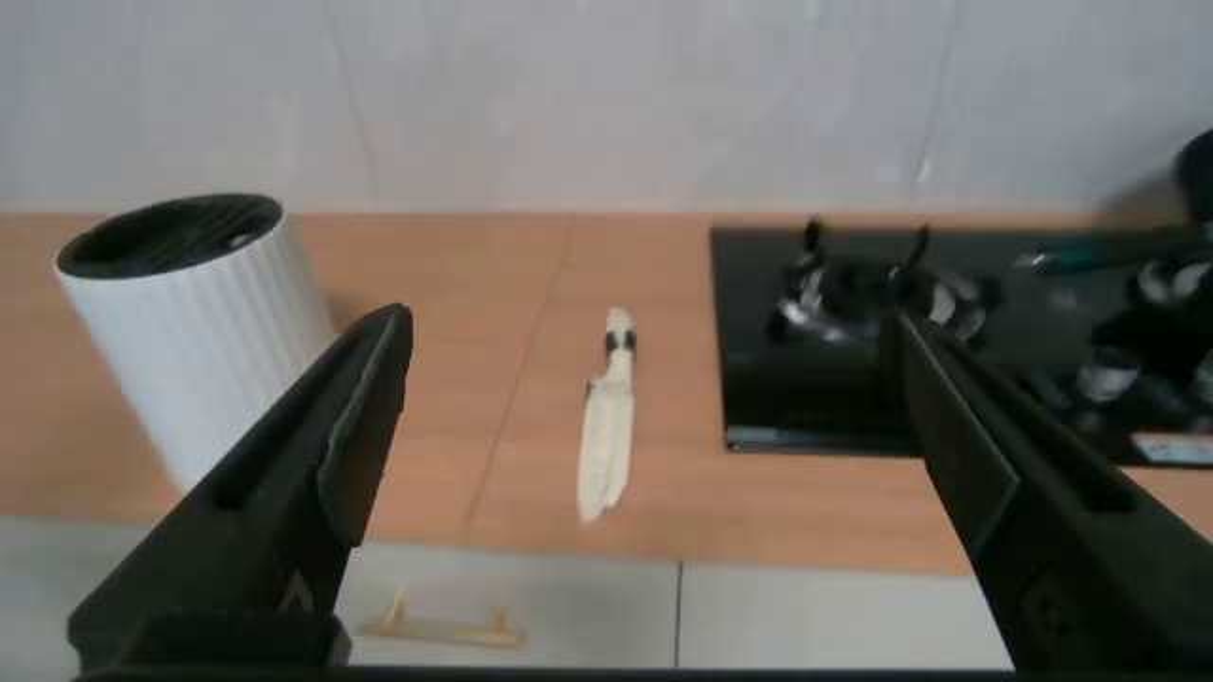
Prompt: The knife less wide than 3 cm?
Response: No

Prompt: Find the depth of the knife. Round it. Answer in a sentence.
Response: In this image, the depth of the knife is roughly 52 cm.

Prompt: The holder is how far from the camera? Round it. Answer in a sentence.
Response: From the viewpoint of this photo, the holder is 40 cm away.

